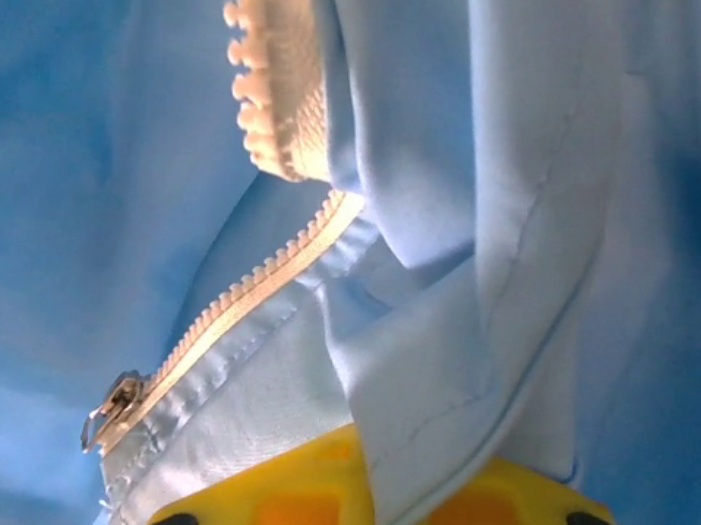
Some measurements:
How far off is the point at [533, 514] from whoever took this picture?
7 cm
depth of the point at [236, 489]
7 cm
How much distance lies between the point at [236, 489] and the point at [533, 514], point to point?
4 cm
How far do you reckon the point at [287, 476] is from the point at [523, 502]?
3 cm
